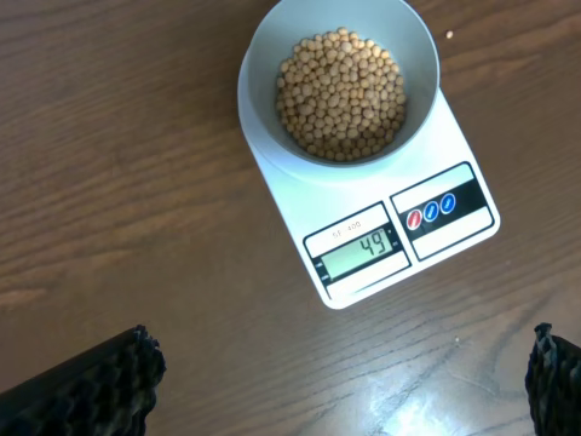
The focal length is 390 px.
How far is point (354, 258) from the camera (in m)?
0.298
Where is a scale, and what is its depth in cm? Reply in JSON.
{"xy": [384, 216], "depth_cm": 29.8}
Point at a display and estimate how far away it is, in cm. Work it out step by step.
Location: (367, 248)
Edges: (325, 268), (387, 238)
Apparent size = √((387 - 325)² + (268 - 238)²) = 69 px
Real size ≈ 5.2 cm
Depth = focal length × real size / apparent size = 390 × 5.2 / 69 = 29.4 cm
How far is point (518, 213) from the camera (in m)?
0.322
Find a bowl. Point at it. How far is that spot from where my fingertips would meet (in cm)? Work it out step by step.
Where the fingertips would meet: pixel (343, 357), depth ≈ 9.5 cm
Bowl: pixel (384, 19), depth ≈ 26.3 cm
Forward = object depth - fingertip depth = 26.3 - 9.5 = 16.8 cm
Right of the fingertips ≈ 2.6 cm
Down from the fingertips ≈ -16.7 cm
Distance = √(forward² + right² + down²) = √(16.8² + 2.6² + (-16.7)²) = 23.8 cm
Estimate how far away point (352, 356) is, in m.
0.311
